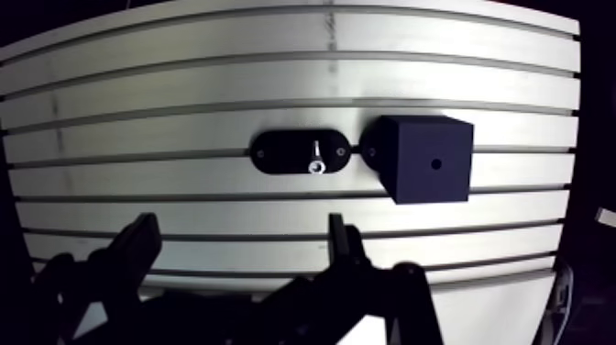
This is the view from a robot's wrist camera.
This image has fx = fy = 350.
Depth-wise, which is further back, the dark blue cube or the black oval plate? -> The black oval plate.
